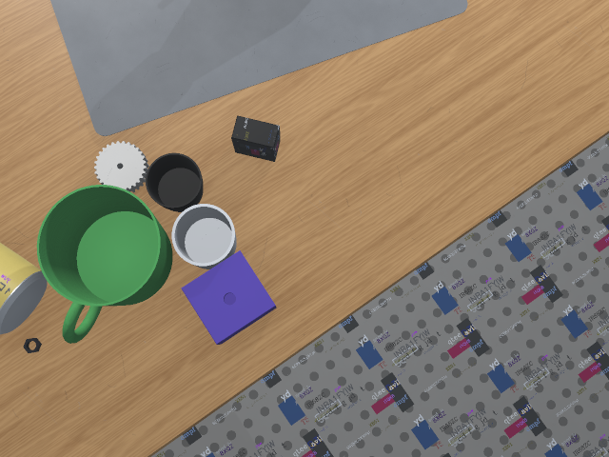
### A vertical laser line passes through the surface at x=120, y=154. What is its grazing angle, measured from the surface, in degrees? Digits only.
90

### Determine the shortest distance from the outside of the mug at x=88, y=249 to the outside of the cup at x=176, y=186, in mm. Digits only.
10

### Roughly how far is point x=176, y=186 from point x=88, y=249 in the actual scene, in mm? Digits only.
100

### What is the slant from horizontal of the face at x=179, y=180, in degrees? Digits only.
0

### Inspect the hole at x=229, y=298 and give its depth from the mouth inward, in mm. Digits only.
6

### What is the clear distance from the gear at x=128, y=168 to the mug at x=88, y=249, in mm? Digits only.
15

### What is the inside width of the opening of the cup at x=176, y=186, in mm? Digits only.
47

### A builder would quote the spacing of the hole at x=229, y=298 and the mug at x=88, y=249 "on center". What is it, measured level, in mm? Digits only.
110

